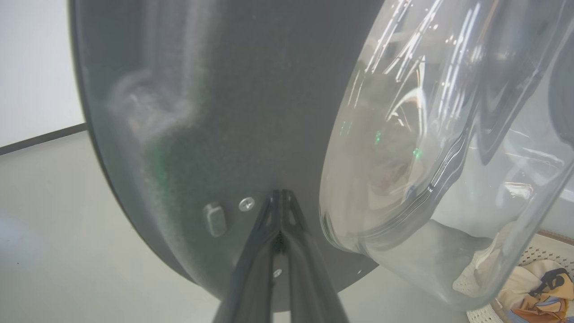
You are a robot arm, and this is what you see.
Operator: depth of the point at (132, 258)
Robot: That's 595 mm.
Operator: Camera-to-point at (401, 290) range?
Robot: Around 491 mm.
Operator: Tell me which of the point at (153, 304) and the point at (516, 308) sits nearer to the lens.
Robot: The point at (516, 308) sits closer.
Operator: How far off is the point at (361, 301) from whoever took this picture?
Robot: About 487 mm from the camera.
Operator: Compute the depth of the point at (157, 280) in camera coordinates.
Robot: The depth is 558 mm.
